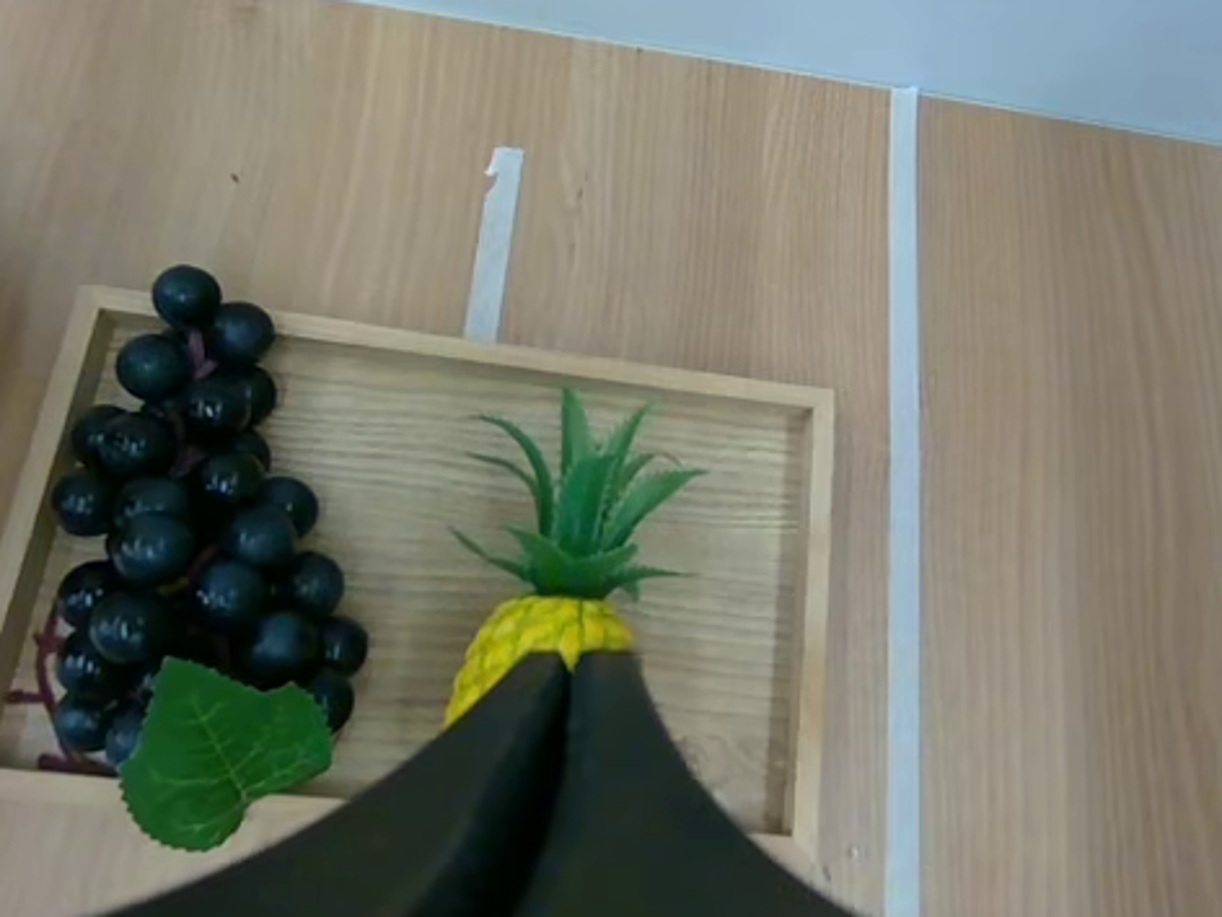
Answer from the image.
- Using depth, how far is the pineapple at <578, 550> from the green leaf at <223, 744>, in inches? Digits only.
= 4.4
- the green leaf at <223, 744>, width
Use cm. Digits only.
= 4.8
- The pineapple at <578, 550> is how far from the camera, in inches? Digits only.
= 11.7
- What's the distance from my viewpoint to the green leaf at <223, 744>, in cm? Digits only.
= 27.7
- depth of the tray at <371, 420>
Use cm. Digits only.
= 35.1
